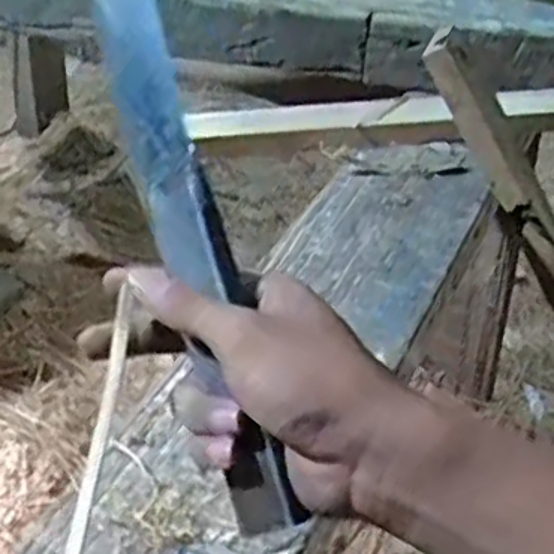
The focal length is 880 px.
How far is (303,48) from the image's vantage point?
2.913 ft

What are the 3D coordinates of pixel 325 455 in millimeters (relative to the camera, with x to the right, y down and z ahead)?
(19, 69, 339)

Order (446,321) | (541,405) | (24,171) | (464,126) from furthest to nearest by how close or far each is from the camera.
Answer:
1. (24,171)
2. (541,405)
3. (446,321)
4. (464,126)

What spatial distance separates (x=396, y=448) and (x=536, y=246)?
0.480m

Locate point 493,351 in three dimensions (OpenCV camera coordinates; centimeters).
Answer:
(28.2, 9.7, 113.1)

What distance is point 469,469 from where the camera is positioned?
0.326 metres

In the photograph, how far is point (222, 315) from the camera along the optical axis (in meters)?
0.353

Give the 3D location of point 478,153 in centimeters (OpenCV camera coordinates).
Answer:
(17.1, -10.5, 73.3)

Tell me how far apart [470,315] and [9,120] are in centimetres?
124.2

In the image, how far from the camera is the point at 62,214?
1.545m

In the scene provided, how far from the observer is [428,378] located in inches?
48.96

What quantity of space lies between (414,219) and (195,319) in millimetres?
380

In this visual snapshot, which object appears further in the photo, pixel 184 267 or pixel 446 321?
pixel 446 321

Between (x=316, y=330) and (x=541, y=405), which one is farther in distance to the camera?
(x=541, y=405)

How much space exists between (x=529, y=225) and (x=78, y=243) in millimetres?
867

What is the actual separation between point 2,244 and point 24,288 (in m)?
0.214

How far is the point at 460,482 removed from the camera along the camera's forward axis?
1.071 ft

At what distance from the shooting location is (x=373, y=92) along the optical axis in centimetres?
89.6

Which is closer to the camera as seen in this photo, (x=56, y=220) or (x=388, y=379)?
(x=388, y=379)

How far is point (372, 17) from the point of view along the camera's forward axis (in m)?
0.857

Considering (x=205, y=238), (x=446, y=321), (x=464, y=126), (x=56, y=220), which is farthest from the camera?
(x=56, y=220)

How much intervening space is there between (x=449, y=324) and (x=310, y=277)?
0.532m

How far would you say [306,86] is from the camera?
91.1cm
